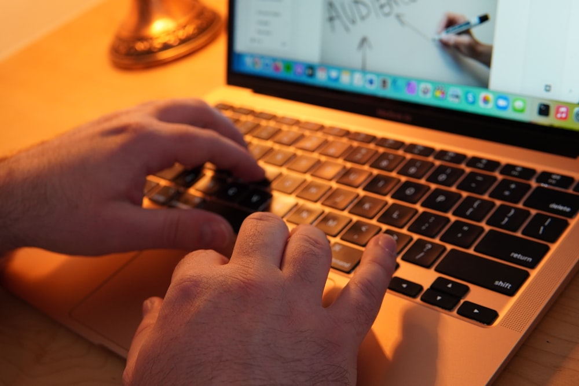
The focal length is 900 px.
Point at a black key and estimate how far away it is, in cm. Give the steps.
Position in the image: (482, 271)
Opposite edges: (440, 261), (523, 283)
Size in the image = √((523 − 440)² + (283 − 261)²) = 86 px
True size ≈ 3.7 cm
Depth = focal length × true size ÷ size in the image = 900 × 3.7 ÷ 86 = 38.7 cm
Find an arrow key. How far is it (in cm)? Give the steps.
Position in the image: (477, 312)
Opposite edges: (458, 307), (497, 317)
Size in the image = √((497 − 458)² + (317 − 307)²) = 40 px
True size ≈ 1.7 cm
Depth = focal length × true size ÷ size in the image = 900 × 1.7 ÷ 40 = 38.2 cm
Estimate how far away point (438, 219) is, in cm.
42.9
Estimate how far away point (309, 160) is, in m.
0.499
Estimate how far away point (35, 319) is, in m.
0.442
